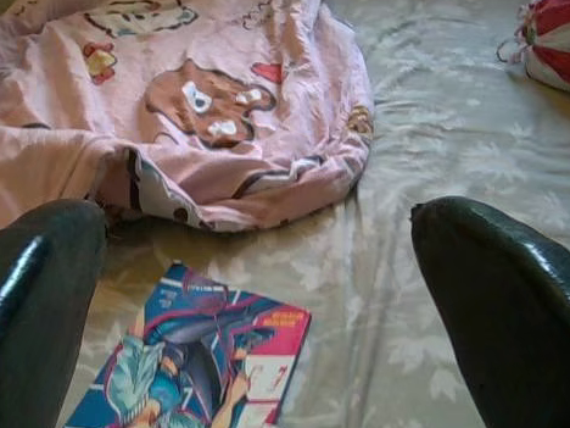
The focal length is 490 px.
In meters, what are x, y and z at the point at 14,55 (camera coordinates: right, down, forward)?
(-0.438, -0.256, 0.764)

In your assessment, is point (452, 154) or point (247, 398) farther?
point (452, 154)

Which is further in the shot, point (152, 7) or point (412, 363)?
point (152, 7)

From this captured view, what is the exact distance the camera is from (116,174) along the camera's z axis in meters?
0.453

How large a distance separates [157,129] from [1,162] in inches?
7.89

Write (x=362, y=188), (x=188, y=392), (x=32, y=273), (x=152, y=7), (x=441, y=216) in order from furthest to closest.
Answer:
1. (x=152, y=7)
2. (x=362, y=188)
3. (x=188, y=392)
4. (x=441, y=216)
5. (x=32, y=273)

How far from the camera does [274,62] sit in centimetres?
82.3

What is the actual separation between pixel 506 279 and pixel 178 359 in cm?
37.5

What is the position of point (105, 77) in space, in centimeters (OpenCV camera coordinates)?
(-27.7, -21.0, 73.9)

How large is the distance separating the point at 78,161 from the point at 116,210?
0.071m

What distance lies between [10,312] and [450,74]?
2.971ft

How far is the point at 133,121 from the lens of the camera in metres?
0.657

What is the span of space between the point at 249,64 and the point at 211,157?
0.343 meters

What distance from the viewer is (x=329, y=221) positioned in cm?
56.7

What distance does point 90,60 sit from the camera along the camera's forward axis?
768mm

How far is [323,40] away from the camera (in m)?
0.849

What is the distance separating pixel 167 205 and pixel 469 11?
902 mm

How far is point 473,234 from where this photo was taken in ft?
0.277

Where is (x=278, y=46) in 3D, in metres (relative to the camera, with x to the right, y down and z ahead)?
(-0.013, -0.289, 0.859)

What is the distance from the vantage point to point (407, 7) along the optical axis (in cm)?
109.0

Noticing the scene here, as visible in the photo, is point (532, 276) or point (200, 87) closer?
point (532, 276)

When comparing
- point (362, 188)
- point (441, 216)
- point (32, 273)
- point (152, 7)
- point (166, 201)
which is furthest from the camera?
point (152, 7)

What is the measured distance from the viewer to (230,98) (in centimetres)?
72.7
